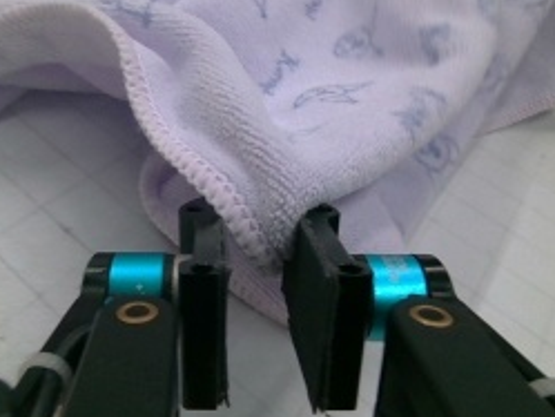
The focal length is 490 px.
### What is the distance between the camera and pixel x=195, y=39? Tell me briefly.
Close to 12.3 centimeters.

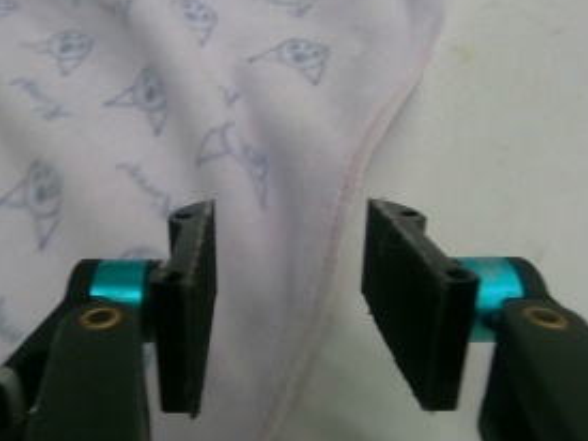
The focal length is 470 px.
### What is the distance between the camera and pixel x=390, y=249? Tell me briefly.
Close to 9.1 centimeters.

